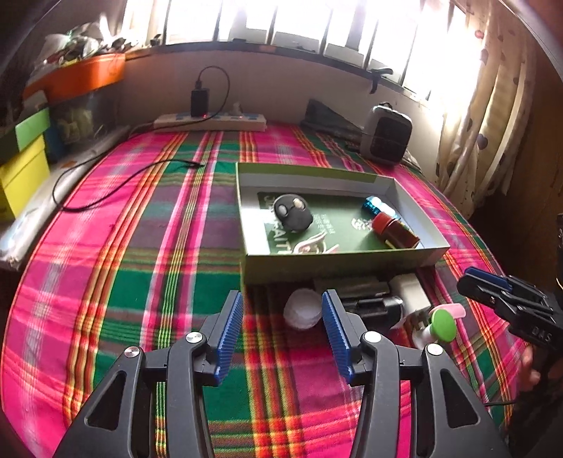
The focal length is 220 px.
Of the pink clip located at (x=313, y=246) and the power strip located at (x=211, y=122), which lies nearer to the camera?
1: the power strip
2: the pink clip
2
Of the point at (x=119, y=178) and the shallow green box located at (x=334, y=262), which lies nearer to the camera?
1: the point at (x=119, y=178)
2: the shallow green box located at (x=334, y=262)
2
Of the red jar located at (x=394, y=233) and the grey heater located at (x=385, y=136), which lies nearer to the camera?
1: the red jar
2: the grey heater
1
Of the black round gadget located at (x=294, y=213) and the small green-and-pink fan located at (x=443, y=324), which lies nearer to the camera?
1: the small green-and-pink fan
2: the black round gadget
1
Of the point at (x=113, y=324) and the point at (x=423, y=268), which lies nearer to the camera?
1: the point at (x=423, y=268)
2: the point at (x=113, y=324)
2
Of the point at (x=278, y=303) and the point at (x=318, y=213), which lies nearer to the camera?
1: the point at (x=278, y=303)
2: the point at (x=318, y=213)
1
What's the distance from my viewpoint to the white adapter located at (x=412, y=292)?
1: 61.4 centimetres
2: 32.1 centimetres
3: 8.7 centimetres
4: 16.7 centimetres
4
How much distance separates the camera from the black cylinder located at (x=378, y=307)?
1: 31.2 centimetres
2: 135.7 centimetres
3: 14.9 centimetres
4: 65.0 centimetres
3
